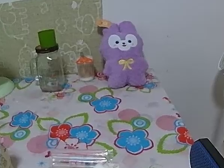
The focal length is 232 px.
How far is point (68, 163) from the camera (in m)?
0.358
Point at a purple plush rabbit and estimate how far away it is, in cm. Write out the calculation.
Location: (125, 54)
Opposite edges: (103, 58), (143, 52)
Size in pixels = sqrt((143 - 103)^2 + (58 - 52)^2) = 40 px
Real size: about 13.0 cm
Depth = focal length * real size / size in pixels = 232 * 13.0 / 40 = 75.4 cm
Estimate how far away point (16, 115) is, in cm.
59.3
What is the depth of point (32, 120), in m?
0.568
